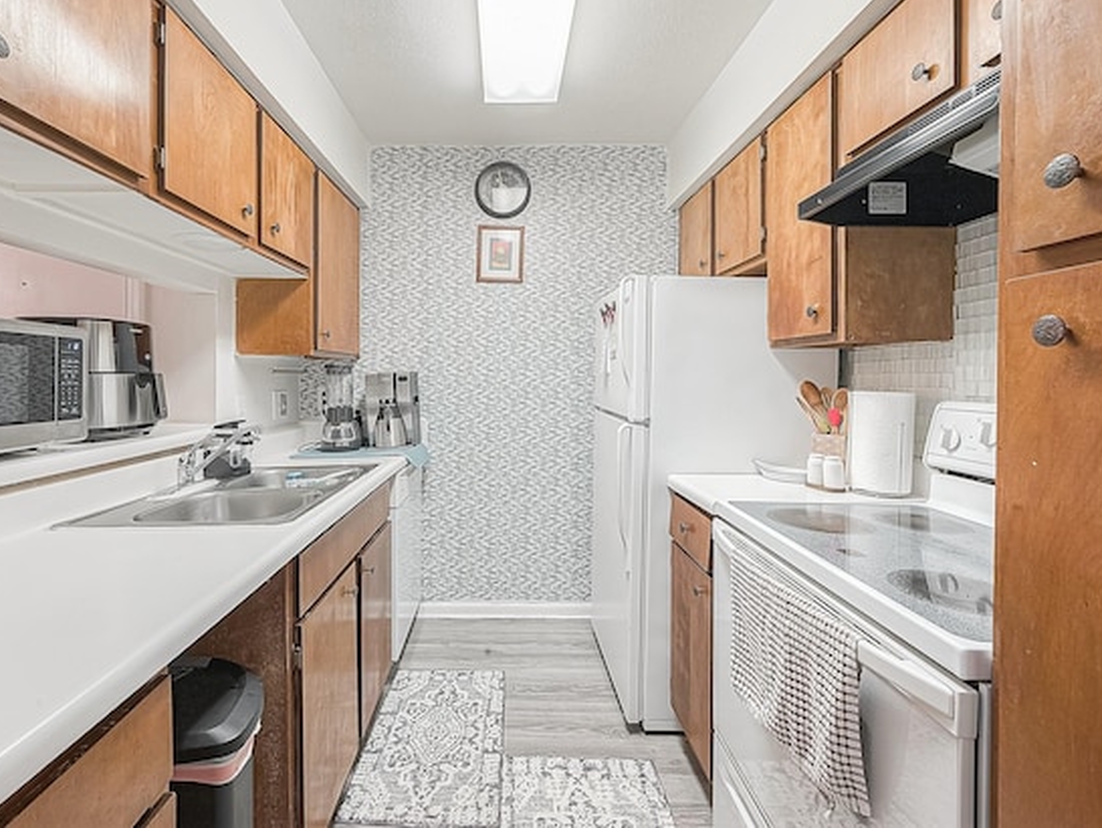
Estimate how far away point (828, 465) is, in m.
2.055
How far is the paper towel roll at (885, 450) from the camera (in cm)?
187.9
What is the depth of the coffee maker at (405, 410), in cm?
327.1
